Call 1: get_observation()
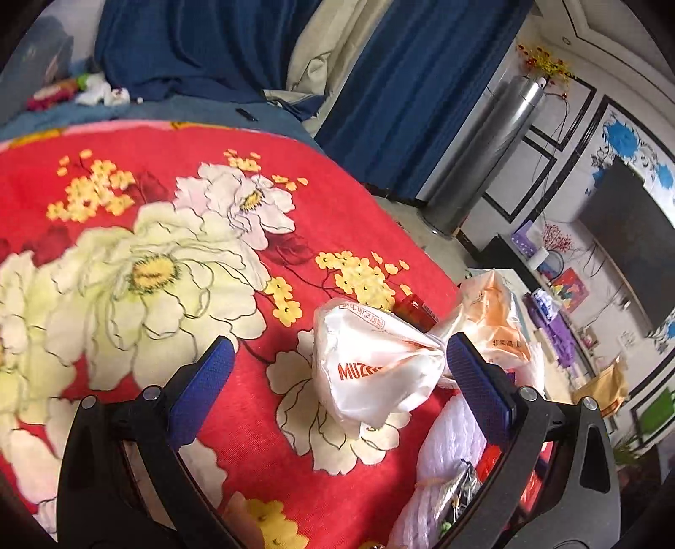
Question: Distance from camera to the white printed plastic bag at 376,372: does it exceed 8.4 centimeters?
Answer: yep

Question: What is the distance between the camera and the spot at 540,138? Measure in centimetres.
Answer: 161.6 centimeters

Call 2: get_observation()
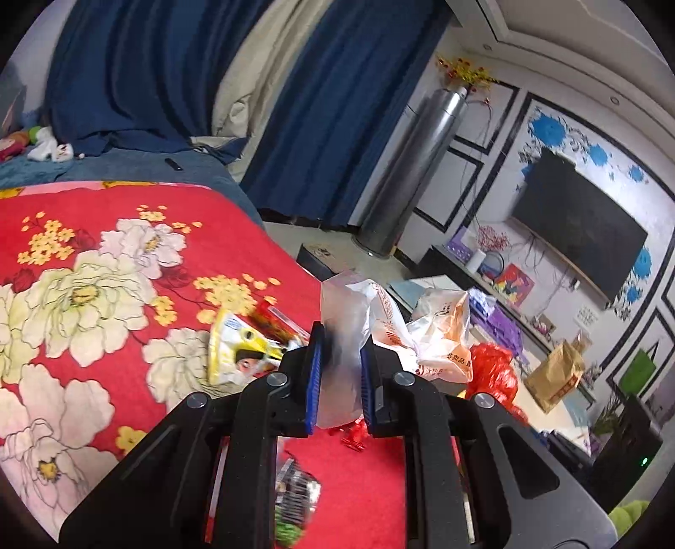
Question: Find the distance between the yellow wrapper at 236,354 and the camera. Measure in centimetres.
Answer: 23.6 centimeters

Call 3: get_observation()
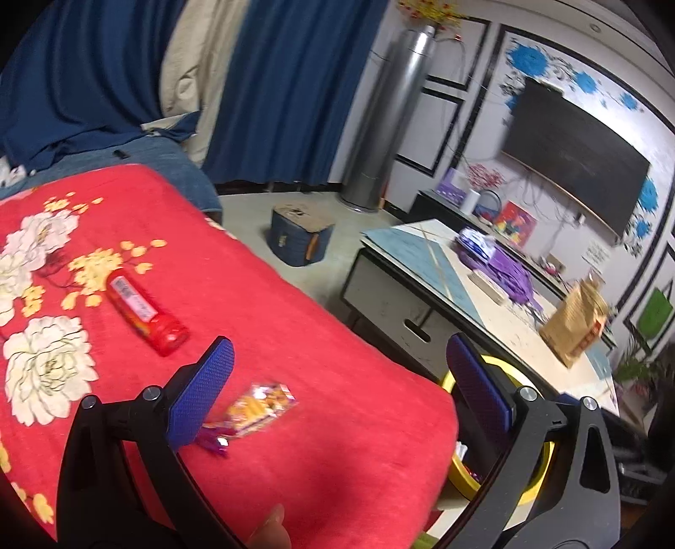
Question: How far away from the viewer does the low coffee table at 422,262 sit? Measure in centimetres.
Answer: 80.8 centimeters

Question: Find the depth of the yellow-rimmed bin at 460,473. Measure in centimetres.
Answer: 19.8 centimeters

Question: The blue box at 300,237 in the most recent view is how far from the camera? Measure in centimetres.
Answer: 122.3 centimeters

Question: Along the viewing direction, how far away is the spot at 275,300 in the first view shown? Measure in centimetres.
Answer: 19.3 centimeters

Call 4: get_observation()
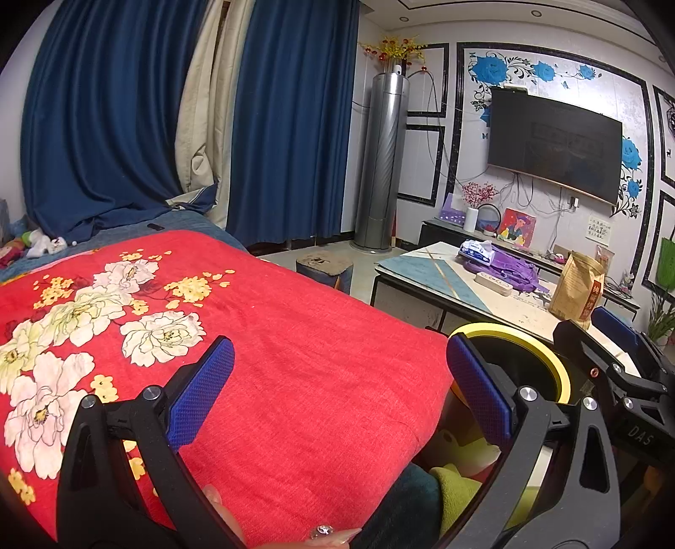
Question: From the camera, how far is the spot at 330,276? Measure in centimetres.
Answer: 137.6 centimeters

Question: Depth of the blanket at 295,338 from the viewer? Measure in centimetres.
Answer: 29.5 centimeters

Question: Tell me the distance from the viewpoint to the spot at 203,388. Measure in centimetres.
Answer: 7.8 centimeters

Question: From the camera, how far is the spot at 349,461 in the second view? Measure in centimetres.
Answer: 19.3 centimeters

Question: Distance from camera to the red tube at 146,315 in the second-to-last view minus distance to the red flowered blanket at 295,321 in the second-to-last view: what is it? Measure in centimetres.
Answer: -8.0 centimeters

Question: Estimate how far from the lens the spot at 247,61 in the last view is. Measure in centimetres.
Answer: 135.1 centimeters

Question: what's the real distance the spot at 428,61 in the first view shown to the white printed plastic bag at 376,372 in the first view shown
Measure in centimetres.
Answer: 200.6 centimeters

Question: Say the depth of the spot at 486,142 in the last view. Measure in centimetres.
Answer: 181.9 centimeters

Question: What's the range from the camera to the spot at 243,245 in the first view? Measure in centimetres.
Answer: 21.4 centimeters

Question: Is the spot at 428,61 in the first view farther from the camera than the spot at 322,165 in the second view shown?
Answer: nope

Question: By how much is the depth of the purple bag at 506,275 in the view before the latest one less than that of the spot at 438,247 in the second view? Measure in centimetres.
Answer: 117.9 centimeters

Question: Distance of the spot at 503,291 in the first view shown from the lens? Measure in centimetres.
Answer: 16.4 centimeters

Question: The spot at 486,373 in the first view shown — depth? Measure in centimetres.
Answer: 7.6 centimeters

